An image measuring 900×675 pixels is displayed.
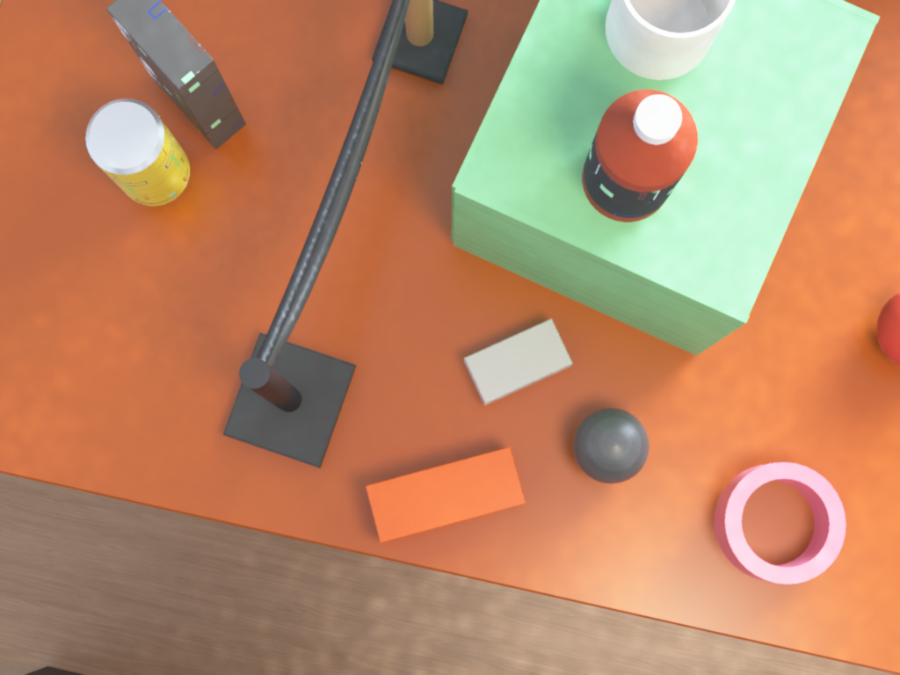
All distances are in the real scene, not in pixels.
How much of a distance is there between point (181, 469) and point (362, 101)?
1.246 ft

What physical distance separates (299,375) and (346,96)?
26.8cm

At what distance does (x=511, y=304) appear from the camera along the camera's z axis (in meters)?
1.23

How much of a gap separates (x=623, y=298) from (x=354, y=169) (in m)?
0.25

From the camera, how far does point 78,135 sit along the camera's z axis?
1.25 metres

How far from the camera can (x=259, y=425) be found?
1.20 meters

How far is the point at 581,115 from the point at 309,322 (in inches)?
13.18

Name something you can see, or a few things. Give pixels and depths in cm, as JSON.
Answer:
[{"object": "bottle", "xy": [639, 155], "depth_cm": 90.1}]

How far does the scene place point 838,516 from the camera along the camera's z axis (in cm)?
115.3

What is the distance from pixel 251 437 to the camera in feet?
3.92

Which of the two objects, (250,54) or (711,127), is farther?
(250,54)

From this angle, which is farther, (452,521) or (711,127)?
(452,521)

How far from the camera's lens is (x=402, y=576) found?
1.99 meters

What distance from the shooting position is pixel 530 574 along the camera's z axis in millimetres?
1194

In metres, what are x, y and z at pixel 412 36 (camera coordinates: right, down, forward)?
(-0.034, -0.276, 1.223)

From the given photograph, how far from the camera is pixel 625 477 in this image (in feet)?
3.80

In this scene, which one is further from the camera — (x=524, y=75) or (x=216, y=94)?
(x=216, y=94)

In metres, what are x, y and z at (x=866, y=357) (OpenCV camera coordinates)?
(0.380, 0.018, 1.221)
